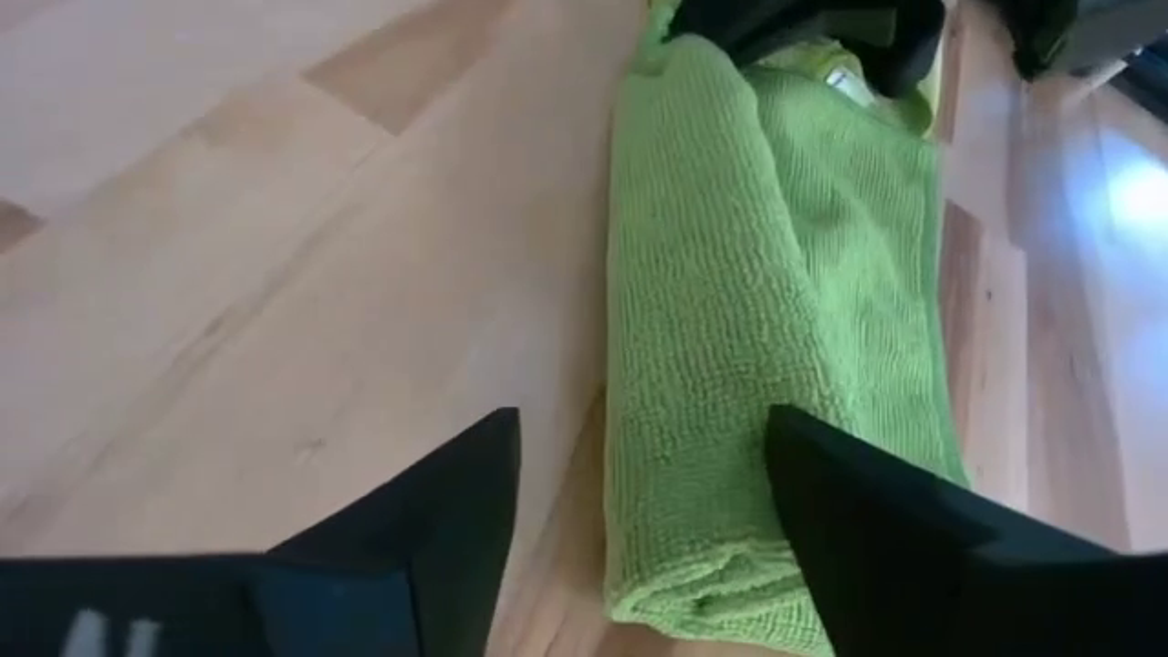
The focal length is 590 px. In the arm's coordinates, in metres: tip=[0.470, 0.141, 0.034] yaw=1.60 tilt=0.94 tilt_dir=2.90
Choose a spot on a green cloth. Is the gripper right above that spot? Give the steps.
Green cloth: at (707, 354)
Spot straight below the gripper: (614, 453)
Offset right in the picture: about 0.017 m
Offset up in the picture: about 0.020 m
Picture right, in the arm's axes = (cos(yaw), sin(yaw)) = (cos(1.60), sin(1.60)) = (-0.029, 1.000)
Picture up, in the arm's axes = (-sin(yaw), cos(yaw)) = (-1.000, -0.029)
Move = offset right * picture right + offset up * picture up = 0.017 * (-0.029, 1.000) + 0.020 * (-1.000, -0.029) = (-0.020, 0.016) m
Target = tip + move = (0.470, 0.141) + (-0.020, 0.016) = (0.450, 0.157) m
Length of the move = sqrt((-0.020)^2 + 0.016^2) = 0.026 m
Lined up (within 0.02 m)? 0.026 >= 0.02, so no
